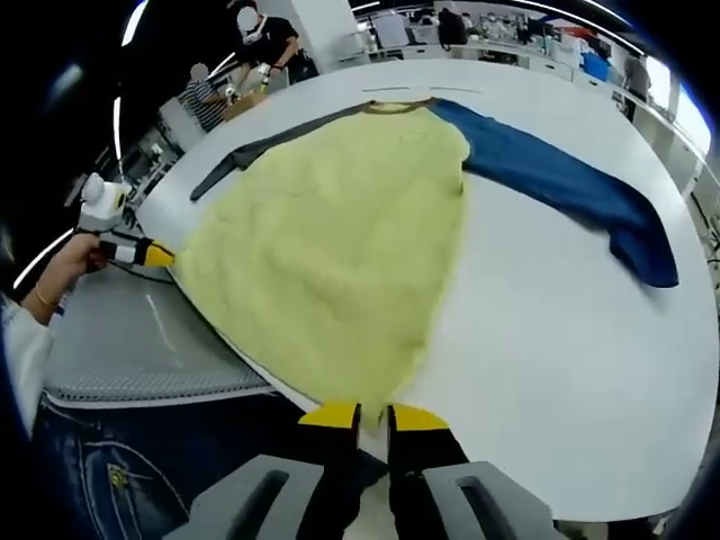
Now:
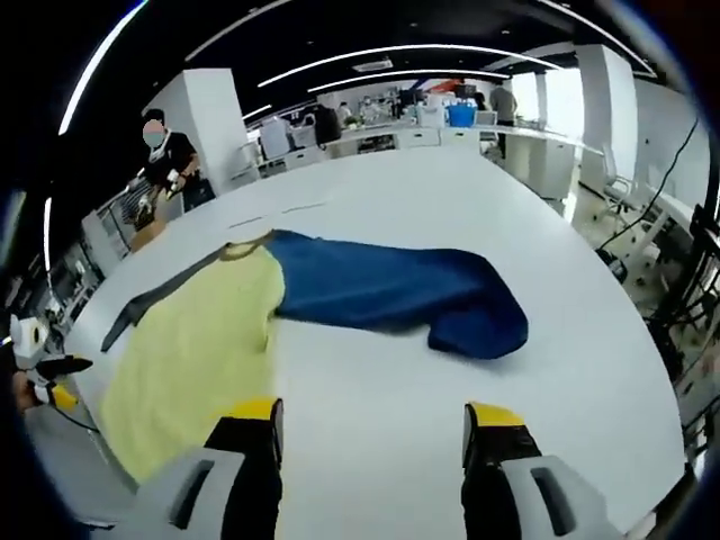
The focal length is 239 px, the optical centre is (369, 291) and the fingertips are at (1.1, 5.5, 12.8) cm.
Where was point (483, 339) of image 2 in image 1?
[649, 266]
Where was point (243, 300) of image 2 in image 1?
[409, 149]
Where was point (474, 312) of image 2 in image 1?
[641, 241]
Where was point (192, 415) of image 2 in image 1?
[343, 251]
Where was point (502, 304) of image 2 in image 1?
[660, 245]
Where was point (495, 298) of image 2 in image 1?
[655, 238]
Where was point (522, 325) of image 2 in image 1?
[674, 270]
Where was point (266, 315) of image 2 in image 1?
[459, 162]
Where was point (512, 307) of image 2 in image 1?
[667, 252]
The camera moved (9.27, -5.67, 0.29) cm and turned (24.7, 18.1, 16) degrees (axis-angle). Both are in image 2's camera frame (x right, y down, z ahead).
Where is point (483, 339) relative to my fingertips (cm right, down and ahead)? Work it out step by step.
Same point in image 1: (649, 266)
Lens distortion: too large to triangulate
Estimated depth ≈ 16.2 cm
Right of the camera ≈ 8.5 cm
Down from the camera ≈ 3.5 cm
Offset = (right, down, depth) - fingertips = (8.5, 3.5, 16.2) - (1.1, 5.5, 12.8) = (7.4, -2.0, 3.4) cm
If I closed now, would that point be between the fingertips? no
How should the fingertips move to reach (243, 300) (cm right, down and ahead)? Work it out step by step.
Same point in image 1: (409, 149)
Lens distortion: too large to triangulate
Estimated depth ≈ 24.2 cm
Right of the camera ≈ -14.2 cm
Down from the camera ≈ 1.0 cm
Offset = (right, down, depth) - fingertips = (-14.2, 1.0, 24.2) - (1.1, 5.5, 12.8) = (-15.3, -4.5, 11.4) cm
If I closed now, would that point be between the fingertips? no
